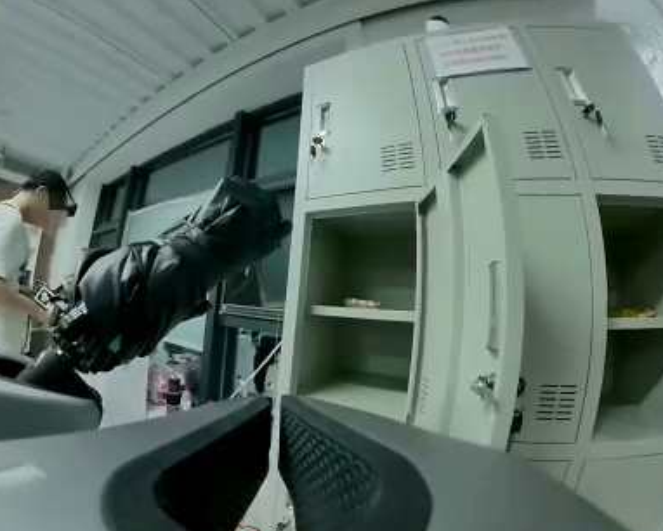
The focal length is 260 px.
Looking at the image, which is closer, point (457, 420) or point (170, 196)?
point (457, 420)

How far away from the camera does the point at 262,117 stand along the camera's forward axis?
173.4 cm

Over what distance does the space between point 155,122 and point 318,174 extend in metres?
2.107

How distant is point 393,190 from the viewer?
0.514 metres

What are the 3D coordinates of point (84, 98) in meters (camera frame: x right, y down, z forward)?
(-2.132, -1.577, 1.458)

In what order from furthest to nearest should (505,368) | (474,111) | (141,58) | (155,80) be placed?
(155,80) → (141,58) → (474,111) → (505,368)

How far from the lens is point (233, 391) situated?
1542 mm

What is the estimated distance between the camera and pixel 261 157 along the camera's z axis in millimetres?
1729

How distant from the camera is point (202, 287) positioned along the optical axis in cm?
18.1

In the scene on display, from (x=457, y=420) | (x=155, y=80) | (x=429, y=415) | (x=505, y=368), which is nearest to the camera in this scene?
(x=505, y=368)

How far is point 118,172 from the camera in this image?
241.5 centimetres

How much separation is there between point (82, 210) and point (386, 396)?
392.0 cm

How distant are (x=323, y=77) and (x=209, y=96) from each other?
4.724 feet

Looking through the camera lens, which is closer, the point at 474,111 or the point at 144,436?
the point at 144,436

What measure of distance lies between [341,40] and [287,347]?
155.2 centimetres

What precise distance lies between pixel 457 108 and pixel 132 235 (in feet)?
9.362

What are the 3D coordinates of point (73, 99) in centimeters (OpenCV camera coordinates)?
(-225.7, -158.7, 142.8)

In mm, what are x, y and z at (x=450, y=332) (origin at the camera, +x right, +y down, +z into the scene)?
(151, 82, 324)

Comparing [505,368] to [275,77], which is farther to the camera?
[275,77]

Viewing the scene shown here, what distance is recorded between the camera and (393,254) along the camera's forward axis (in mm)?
879

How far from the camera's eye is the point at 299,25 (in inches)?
48.19

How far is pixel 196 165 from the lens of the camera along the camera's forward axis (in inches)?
78.11

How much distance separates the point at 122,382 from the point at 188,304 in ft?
4.862
